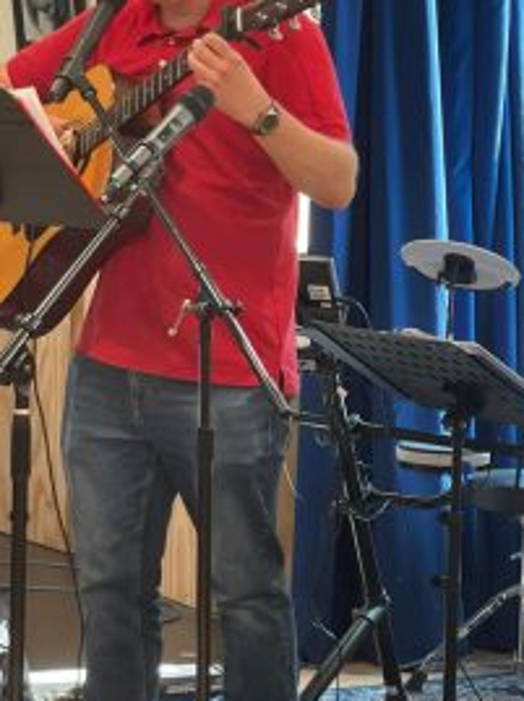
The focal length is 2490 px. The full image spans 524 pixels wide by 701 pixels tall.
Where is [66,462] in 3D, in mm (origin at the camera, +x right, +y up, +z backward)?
(-322, -185, -4105)

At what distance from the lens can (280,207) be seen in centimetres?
394

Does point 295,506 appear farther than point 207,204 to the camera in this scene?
Yes

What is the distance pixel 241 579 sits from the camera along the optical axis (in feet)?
13.2

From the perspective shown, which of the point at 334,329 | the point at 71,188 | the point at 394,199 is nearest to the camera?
the point at 71,188

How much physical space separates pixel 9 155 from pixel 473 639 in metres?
2.95

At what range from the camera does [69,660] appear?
5688mm

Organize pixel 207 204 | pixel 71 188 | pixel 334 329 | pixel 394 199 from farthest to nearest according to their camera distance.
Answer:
pixel 394 199
pixel 334 329
pixel 207 204
pixel 71 188

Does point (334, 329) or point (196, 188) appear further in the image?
point (334, 329)

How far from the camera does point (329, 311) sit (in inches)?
203

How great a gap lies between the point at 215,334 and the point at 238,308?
51 centimetres

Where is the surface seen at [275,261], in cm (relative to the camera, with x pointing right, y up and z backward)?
(2, 14, -396)

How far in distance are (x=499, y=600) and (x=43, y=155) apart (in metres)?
2.53

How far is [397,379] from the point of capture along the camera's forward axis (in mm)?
4585

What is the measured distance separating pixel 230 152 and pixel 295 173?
206 millimetres

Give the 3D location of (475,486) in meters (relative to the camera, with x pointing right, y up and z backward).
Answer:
(0.45, -0.28, -5.23)

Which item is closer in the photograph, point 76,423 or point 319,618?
point 76,423

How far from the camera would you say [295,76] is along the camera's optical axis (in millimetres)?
3831

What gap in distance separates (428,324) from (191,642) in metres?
0.94

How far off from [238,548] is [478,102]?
2015 millimetres

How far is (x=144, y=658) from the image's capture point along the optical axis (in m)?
4.16

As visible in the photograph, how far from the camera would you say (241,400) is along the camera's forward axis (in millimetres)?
3952

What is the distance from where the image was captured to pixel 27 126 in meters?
3.21
